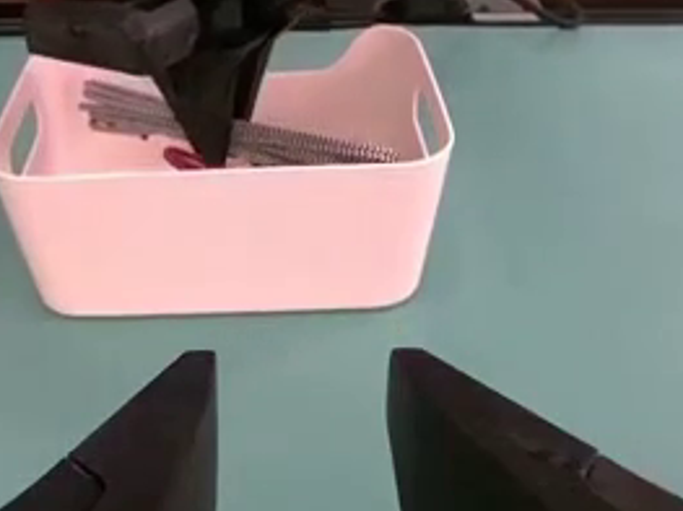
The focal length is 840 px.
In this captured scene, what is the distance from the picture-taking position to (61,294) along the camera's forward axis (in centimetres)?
36.3

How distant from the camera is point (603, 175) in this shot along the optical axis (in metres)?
0.466

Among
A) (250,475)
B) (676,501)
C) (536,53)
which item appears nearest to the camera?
(676,501)

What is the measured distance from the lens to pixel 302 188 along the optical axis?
330 millimetres

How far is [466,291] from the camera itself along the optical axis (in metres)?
0.393

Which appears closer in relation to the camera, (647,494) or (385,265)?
(647,494)

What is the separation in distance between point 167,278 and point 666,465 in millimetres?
206

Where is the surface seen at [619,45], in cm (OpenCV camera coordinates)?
(18.1, -13.9, 58.0)

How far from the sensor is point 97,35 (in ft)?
1.040

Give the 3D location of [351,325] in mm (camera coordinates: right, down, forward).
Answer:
(3, 31, 375)

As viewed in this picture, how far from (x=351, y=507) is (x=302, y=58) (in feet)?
1.123

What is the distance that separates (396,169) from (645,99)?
0.258 meters

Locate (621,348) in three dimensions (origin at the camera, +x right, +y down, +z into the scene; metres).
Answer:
(0.115, 0.039, 0.368)

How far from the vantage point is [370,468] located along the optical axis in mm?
316

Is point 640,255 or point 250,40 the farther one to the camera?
point 640,255

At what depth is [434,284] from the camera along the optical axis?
0.397 m

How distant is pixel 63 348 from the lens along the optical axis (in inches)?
14.08

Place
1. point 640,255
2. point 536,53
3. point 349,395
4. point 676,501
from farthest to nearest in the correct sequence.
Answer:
point 536,53, point 640,255, point 349,395, point 676,501

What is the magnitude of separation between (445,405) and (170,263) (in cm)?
27.7

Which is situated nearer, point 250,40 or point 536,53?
point 250,40

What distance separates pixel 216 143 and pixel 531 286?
15.6cm

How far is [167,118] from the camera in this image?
1.311ft

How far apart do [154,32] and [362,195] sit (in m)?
0.102
